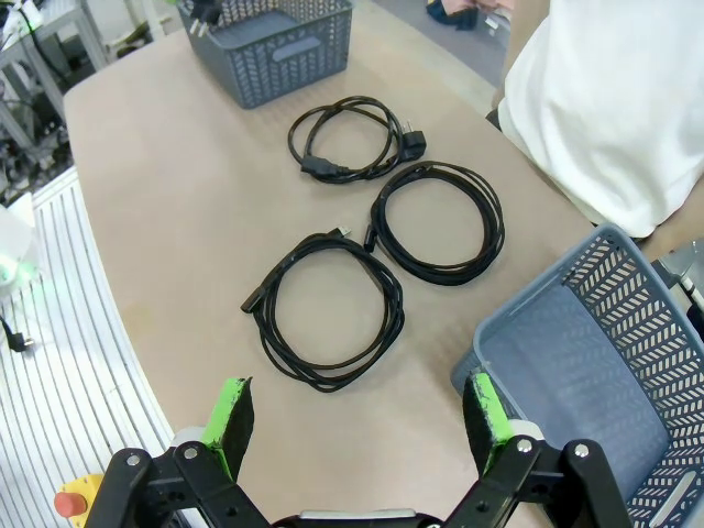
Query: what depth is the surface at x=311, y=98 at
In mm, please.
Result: About 592 mm from the camera.
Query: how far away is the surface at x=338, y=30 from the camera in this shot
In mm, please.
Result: Roughly 534 mm.
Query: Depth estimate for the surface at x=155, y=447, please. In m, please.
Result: Around 0.489 m.
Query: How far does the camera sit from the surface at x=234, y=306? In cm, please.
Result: Maybe 44.4 cm.
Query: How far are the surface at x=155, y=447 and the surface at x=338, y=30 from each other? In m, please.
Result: Just about 0.678 m.
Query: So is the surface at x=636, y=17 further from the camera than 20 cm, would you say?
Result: Yes.
